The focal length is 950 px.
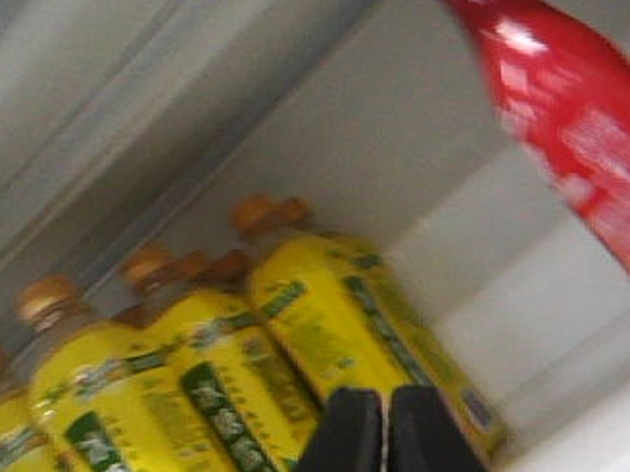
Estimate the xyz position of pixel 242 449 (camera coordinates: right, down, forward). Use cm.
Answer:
(-3.8, 11.4, 51.3)

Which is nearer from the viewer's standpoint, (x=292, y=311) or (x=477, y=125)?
(x=292, y=311)

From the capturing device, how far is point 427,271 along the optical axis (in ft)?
2.203

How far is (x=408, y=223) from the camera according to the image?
676 mm

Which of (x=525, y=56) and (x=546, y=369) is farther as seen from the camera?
(x=546, y=369)

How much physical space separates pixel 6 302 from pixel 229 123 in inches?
7.94

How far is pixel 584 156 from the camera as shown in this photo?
1.201ft

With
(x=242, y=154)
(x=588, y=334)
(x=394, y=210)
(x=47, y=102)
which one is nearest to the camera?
(x=47, y=102)

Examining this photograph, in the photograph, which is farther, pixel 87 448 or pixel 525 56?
pixel 87 448

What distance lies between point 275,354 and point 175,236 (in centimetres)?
22.9

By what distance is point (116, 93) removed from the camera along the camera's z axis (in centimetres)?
52.9

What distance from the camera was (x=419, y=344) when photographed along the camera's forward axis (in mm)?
598

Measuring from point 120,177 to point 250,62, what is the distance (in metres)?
0.121

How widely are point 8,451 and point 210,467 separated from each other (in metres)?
0.113

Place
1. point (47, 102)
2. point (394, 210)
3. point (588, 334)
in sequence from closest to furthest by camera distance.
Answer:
point (47, 102) < point (588, 334) < point (394, 210)

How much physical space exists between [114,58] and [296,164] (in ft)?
0.815

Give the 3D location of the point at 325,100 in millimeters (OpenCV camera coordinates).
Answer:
(8, -99, 696)

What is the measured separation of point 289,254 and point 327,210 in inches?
4.63

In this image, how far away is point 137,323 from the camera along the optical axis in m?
0.553

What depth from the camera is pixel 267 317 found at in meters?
0.586

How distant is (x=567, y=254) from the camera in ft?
2.048

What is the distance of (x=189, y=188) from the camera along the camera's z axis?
760mm

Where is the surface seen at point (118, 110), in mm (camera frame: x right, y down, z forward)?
(-112, -72, 554)
